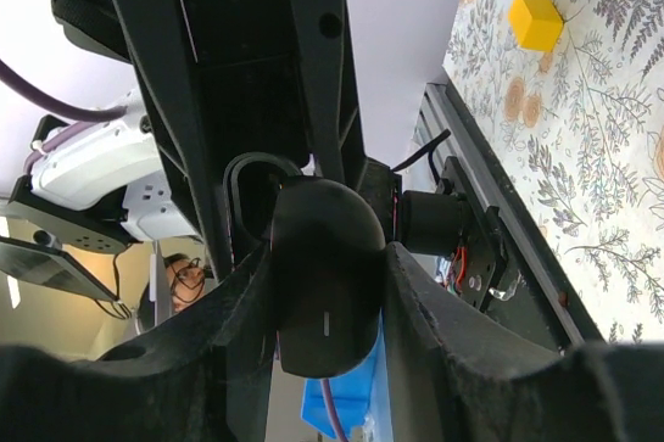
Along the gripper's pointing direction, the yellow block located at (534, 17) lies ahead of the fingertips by 26.3 cm.
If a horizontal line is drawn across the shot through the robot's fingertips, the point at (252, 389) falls below it.
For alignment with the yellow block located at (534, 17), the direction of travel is right.
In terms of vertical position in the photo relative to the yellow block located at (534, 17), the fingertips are further down.
